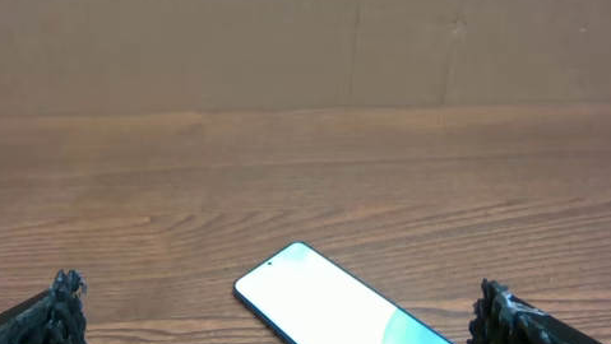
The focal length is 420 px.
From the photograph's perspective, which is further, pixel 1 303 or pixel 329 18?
pixel 329 18

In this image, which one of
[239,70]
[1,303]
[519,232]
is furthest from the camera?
[239,70]

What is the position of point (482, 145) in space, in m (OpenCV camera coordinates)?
(0.226, -0.034, 0.541)

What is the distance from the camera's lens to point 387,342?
0.28 metres

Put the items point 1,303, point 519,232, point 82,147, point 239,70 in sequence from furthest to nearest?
point 239,70 → point 82,147 → point 519,232 → point 1,303

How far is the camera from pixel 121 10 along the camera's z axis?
53.1 cm

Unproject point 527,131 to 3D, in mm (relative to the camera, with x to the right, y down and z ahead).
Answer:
(304, -56, 582)

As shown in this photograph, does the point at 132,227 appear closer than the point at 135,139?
Yes

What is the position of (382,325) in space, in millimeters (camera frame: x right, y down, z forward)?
(52, 105, 288)

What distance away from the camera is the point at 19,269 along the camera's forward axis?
0.33 metres

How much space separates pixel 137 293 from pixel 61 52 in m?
0.41

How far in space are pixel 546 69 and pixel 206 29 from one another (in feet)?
1.70

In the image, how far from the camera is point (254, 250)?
359mm

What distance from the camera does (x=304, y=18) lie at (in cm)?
56.8

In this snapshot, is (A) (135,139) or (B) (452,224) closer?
(B) (452,224)

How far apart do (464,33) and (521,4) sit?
0.09 m

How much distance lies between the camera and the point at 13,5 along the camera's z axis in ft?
1.68

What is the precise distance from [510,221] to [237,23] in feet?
1.35

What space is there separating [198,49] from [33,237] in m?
0.33

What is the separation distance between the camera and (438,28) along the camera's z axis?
1.965 ft

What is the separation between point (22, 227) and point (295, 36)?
40.5 cm

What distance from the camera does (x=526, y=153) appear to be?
52.7 centimetres

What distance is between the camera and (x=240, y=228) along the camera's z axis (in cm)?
38.4
